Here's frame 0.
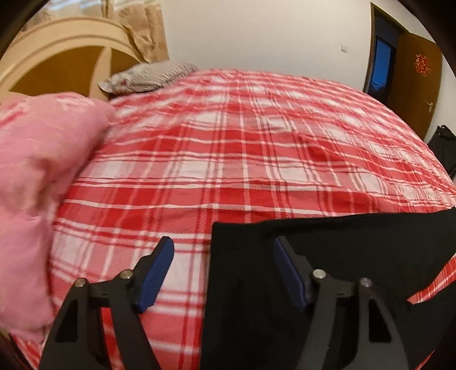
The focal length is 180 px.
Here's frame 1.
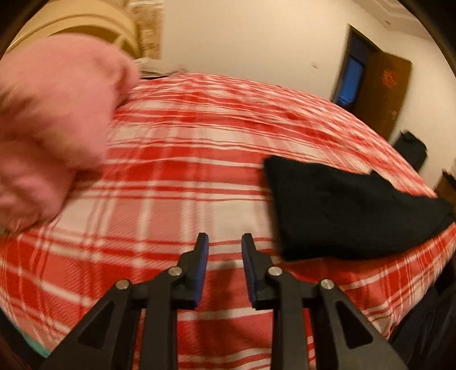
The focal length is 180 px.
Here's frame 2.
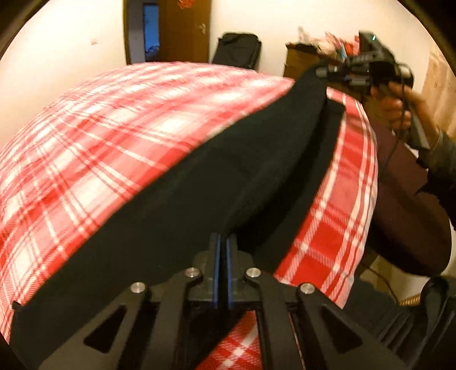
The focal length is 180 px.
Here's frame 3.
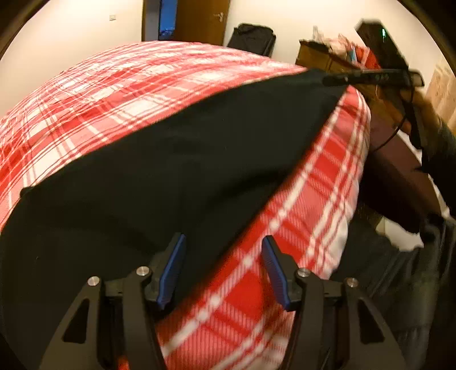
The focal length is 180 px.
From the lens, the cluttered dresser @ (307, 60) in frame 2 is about 1045 mm away.
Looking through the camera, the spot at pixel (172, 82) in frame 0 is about 693 mm away.
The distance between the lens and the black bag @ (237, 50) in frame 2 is 1648 mm.
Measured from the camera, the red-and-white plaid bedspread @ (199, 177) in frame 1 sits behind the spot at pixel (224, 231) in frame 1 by 39 mm.
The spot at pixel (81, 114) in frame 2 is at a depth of 352 mm.
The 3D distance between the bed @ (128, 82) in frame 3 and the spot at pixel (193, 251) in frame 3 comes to 387 mm.
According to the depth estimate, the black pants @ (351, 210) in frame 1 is 152 mm from the camera.
